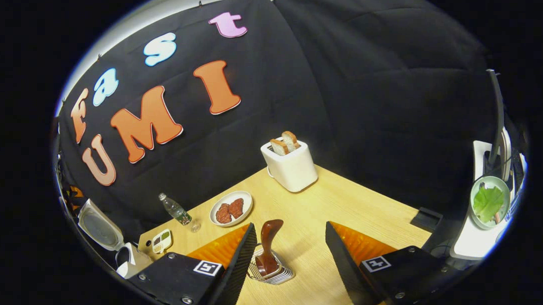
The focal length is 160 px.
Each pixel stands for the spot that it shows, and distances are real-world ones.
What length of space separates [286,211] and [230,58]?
2.764 ft

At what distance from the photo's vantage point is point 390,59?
1.320 ft

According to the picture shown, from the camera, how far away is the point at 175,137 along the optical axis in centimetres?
69.9

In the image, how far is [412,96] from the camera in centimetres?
40.9

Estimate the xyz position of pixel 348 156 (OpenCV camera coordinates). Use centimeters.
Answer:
(48.1, 2.6, 92.3)

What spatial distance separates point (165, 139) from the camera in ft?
2.230

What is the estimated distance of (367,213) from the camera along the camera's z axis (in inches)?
13.15

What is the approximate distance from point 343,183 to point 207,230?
1.836ft

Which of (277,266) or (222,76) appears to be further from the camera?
(222,76)

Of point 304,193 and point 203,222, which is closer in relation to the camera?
point 304,193

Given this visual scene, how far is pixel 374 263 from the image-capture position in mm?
54

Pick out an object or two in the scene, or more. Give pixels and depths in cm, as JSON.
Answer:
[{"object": "light wooden table", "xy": [356, 206], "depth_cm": 37.7}]

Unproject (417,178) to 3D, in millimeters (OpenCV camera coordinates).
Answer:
(697, 144, 524)

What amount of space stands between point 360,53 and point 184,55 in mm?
858

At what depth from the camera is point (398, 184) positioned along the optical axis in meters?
0.645

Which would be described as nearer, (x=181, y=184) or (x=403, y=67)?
(x=403, y=67)

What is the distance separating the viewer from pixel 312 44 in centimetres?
71.0

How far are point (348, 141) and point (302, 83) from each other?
483mm
